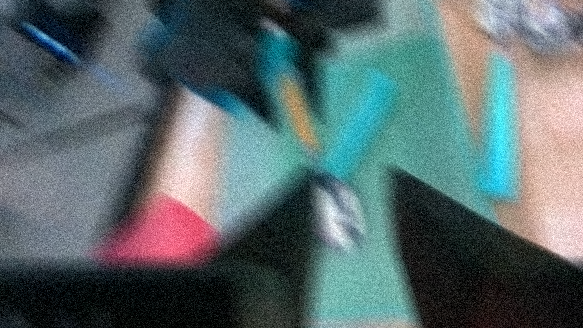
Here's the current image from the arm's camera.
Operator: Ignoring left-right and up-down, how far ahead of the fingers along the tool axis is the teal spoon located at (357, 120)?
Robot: approximately 21.3 cm
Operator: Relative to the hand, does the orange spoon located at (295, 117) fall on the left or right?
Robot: left
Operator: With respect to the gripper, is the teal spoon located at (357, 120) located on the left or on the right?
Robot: right
